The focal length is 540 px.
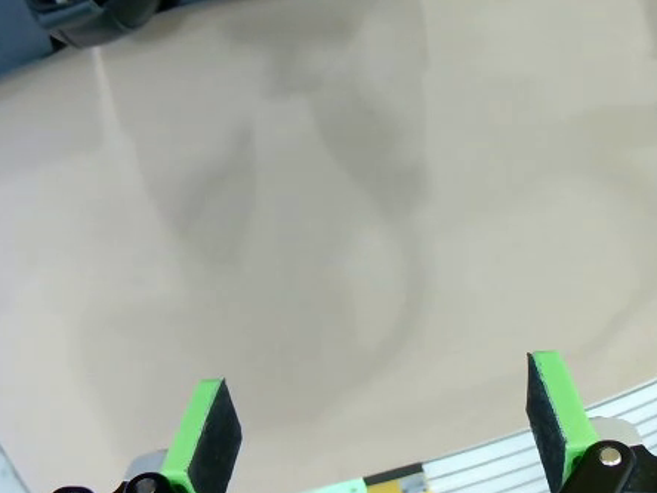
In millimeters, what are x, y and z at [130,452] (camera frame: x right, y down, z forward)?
(-176, 181, 431)

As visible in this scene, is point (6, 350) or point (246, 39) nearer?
point (246, 39)

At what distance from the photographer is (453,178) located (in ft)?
1.235

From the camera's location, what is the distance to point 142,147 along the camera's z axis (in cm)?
35.9

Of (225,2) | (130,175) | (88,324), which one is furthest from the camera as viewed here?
(88,324)

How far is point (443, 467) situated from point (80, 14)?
0.624 metres

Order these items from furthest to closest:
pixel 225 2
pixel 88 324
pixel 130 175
pixel 88 324
pixel 130 175
pixel 225 2

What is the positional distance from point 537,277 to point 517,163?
94mm

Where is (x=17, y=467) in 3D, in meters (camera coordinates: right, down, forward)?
(-0.309, 0.216, 0.436)

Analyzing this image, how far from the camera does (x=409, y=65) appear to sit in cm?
35.2

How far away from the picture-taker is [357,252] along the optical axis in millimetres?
389

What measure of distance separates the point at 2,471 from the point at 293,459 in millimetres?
1535

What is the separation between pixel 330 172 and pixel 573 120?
18.7 centimetres

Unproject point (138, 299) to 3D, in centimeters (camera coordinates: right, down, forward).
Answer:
(-14.5, 4.1, 39.1)

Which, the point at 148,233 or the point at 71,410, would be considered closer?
the point at 148,233

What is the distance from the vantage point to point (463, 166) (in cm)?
37.4

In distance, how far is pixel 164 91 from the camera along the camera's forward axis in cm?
34.9

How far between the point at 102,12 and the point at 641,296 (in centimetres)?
45.0

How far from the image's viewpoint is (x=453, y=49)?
34.9 cm

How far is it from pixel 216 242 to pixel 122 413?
0.582 feet

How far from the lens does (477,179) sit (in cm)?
37.7

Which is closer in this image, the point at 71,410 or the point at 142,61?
the point at 142,61

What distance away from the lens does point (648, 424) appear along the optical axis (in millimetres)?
629
